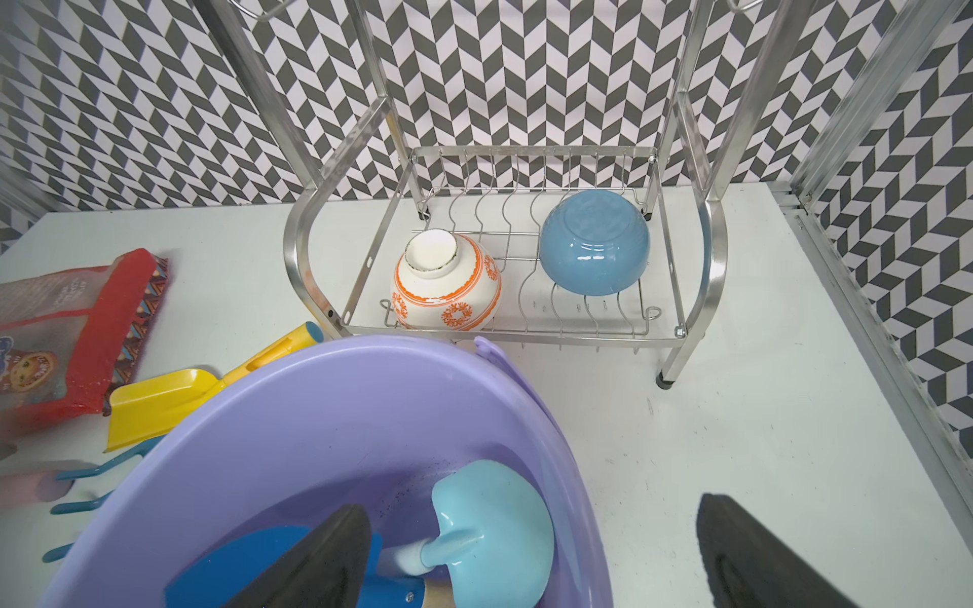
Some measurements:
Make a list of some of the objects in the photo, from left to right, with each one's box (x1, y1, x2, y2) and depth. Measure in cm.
1. purple plastic basin: [40, 336, 612, 608], 20.6 cm
2. yellow toy shovel: [106, 322, 324, 451], 34.0 cm
3. metal dish rack: [194, 0, 813, 389], 50.7 cm
4. white orange patterned bowl: [391, 229, 502, 331], 29.4 cm
5. blue bowl: [539, 190, 649, 296], 31.1 cm

